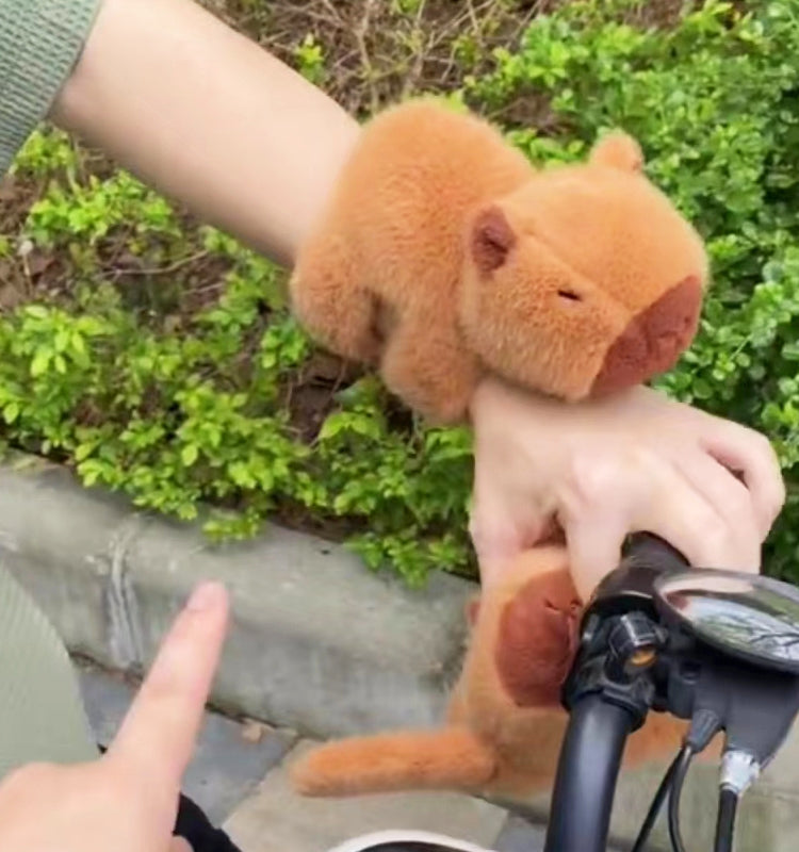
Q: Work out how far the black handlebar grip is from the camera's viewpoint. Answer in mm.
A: 940mm or so.
